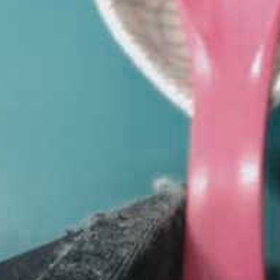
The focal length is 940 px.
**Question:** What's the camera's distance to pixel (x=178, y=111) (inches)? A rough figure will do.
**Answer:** Around 8 in.

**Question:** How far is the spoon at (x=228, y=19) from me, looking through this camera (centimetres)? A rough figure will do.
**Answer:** Around 18 cm.

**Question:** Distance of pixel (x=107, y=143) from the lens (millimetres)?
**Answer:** Around 194 mm.

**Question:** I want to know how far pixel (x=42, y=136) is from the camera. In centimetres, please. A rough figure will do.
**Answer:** Around 20 cm.

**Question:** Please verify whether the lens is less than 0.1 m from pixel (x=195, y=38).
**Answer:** No.

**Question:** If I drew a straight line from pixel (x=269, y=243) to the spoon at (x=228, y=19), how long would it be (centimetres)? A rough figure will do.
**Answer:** Around 4 cm.

